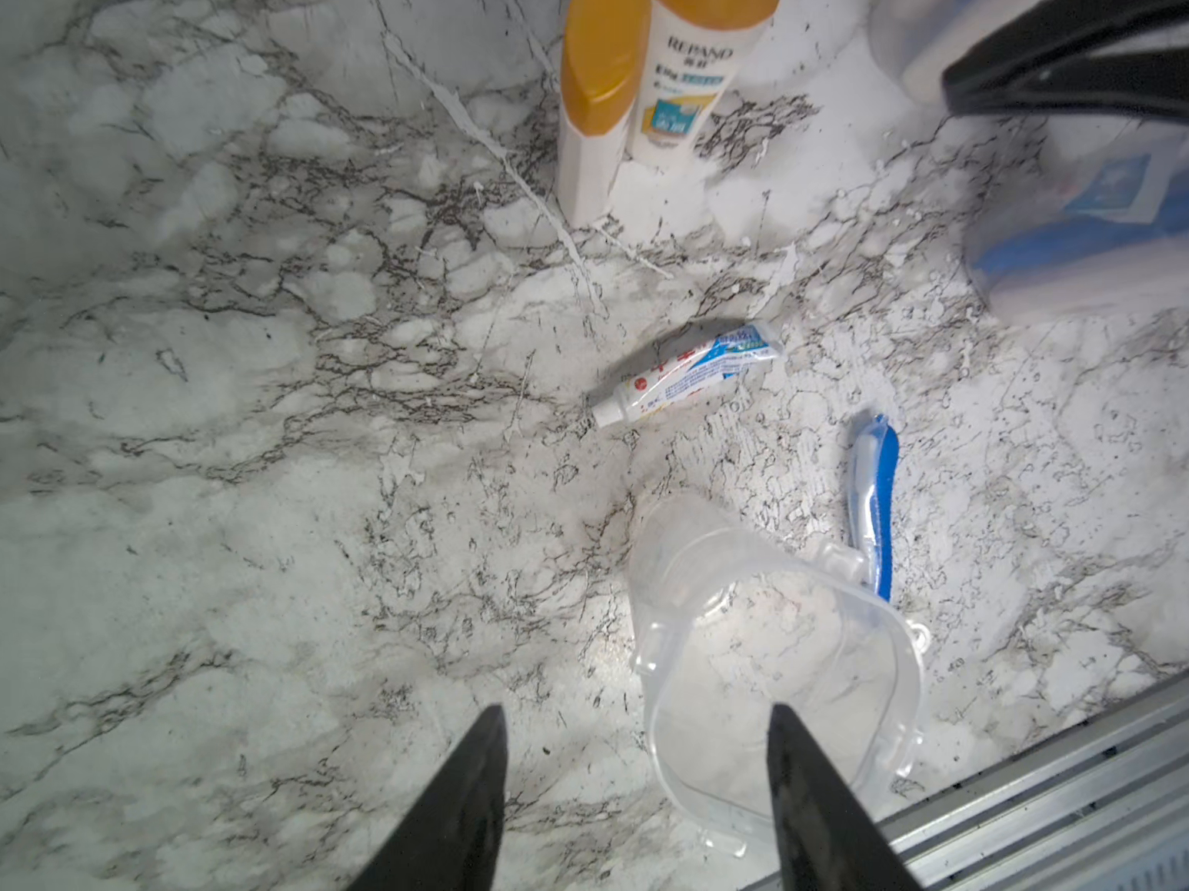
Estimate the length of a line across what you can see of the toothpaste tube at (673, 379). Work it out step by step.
Actual size ~ 9.8 cm
Endpoints: (592, 416), (773, 335)
Size in pixels = sqrt((773 - 592)**2 + (416 - 335)**2) = 198 px
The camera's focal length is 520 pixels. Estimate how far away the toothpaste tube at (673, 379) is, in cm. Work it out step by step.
Distance from the camera = focal length * actual size / size in pixels = 520 * 9.8 / 198 = 25.7 cm
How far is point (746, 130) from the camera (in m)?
0.26
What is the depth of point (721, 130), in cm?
26.0
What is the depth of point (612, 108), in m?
0.15
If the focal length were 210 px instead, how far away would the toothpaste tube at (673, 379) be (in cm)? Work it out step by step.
Distance from the camera = focal length * actual size / size in pixels = 210 * 9.8 / 198 = 10.4 cm
